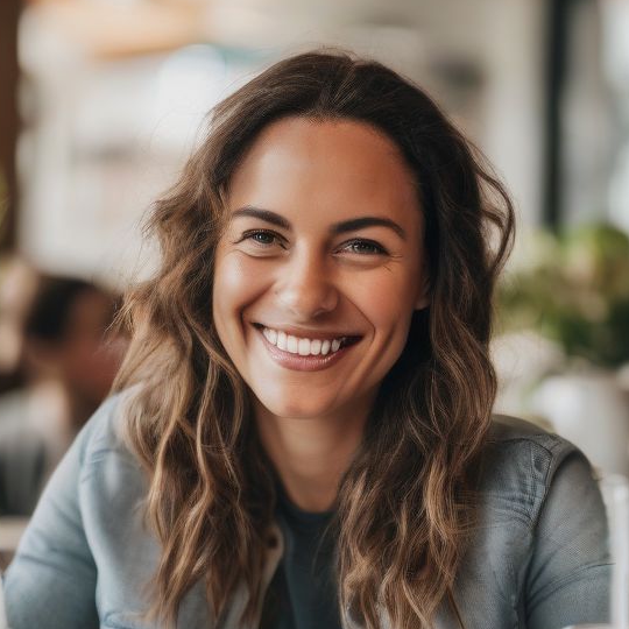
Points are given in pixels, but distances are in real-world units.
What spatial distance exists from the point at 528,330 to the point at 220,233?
5.29ft

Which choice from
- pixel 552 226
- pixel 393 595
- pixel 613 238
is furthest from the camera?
pixel 552 226

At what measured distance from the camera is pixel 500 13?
318 inches

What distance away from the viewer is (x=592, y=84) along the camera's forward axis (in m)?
7.78

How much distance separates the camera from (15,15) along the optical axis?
4.20 m

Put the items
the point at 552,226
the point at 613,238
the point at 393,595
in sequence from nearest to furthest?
the point at 393,595
the point at 613,238
the point at 552,226

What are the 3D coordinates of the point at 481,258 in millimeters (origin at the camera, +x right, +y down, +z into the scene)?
(168, -57, 1547)

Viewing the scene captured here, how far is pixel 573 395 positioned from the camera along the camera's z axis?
2929 mm

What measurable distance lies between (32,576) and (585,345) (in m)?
1.75

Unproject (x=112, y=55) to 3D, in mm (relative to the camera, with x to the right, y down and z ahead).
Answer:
(-633, -810, 4882)

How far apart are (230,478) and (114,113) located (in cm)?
695

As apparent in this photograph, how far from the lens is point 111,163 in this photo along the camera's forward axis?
322 inches

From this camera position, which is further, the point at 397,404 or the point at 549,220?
the point at 549,220

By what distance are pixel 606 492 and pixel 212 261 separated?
74 centimetres

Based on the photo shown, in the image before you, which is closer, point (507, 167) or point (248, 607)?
point (248, 607)

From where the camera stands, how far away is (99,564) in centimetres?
142

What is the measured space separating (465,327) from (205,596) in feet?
1.21

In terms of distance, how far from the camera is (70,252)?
8074 millimetres

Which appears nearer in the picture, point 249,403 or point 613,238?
point 249,403

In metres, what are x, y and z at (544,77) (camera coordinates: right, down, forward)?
(1.16, -1.19, 7.80)

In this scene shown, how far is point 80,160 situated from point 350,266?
22.5 feet

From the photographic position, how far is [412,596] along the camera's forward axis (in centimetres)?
133

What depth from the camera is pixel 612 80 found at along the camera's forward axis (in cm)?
777
